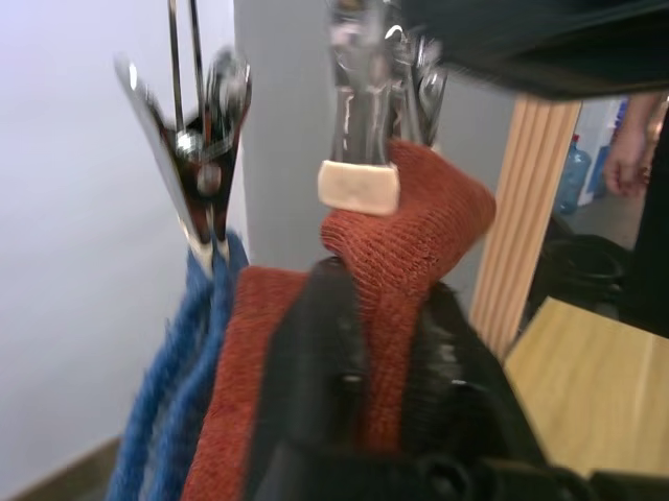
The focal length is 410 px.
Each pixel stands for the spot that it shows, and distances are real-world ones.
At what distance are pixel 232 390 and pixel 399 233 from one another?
1.83 inches

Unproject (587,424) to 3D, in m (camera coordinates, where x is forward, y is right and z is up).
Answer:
(0.310, 0.198, -0.134)

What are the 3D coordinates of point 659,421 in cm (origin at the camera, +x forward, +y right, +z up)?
(30.7, 25.1, -13.1)

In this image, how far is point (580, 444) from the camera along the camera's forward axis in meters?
0.294

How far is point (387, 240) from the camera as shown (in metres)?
0.077

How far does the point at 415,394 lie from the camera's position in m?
0.064

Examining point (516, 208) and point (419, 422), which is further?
point (516, 208)

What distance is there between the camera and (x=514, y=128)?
32.5cm

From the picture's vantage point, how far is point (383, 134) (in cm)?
9.2

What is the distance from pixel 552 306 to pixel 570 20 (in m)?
0.442

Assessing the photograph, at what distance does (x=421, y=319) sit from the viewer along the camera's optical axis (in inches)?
2.67

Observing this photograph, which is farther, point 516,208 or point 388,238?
point 516,208

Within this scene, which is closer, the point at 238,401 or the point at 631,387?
the point at 238,401

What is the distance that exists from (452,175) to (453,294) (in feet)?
0.108

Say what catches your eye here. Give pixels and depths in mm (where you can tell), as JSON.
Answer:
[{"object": "rust-red sock", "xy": [408, 240], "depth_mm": 78}, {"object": "blue sock", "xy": [172, 386]}, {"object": "metal clip", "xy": [361, 125]}]

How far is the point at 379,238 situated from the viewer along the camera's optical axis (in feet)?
0.255

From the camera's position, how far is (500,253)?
37.5 centimetres

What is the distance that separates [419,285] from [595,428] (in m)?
0.325
